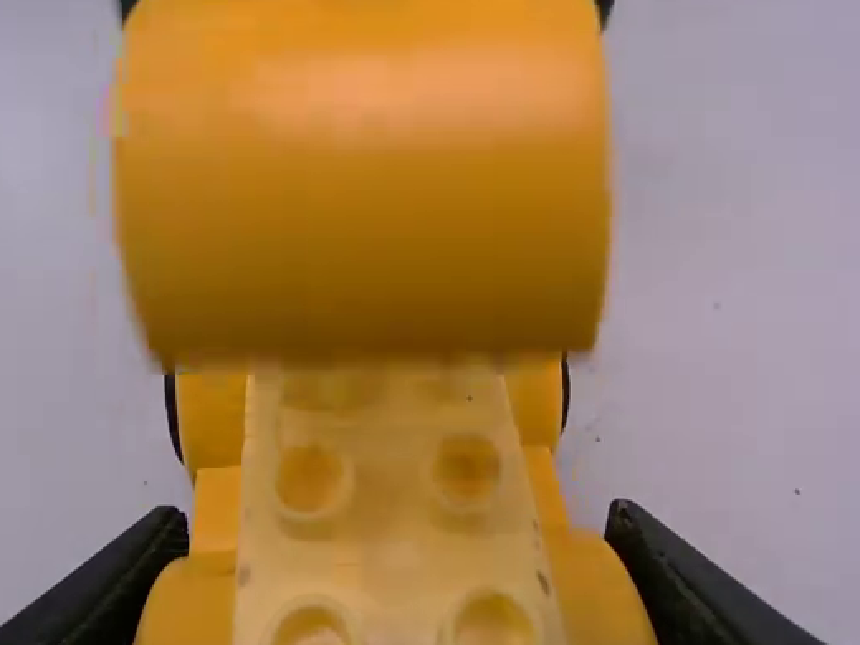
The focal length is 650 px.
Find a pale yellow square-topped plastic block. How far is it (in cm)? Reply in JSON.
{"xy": [392, 564], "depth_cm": 6.6}
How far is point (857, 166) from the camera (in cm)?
17.6
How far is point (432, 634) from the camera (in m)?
0.06
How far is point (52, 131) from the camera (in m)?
0.18
